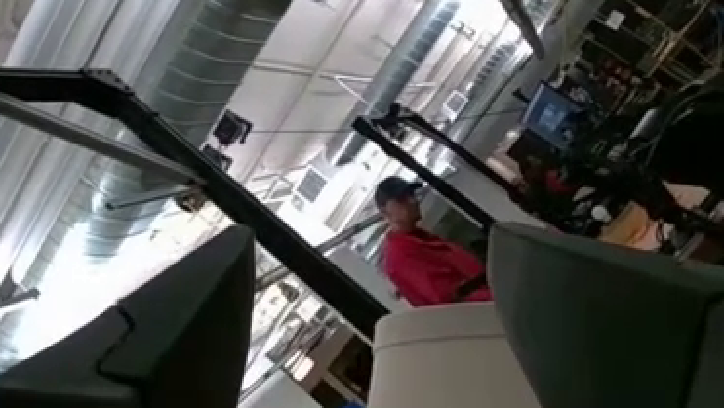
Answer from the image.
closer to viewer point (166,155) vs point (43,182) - point (166,155)
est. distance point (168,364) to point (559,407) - 0.05 m
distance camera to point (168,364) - 0.07 m
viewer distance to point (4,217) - 2.38 m
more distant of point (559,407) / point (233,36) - point (233,36)
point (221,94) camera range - 2.99 m
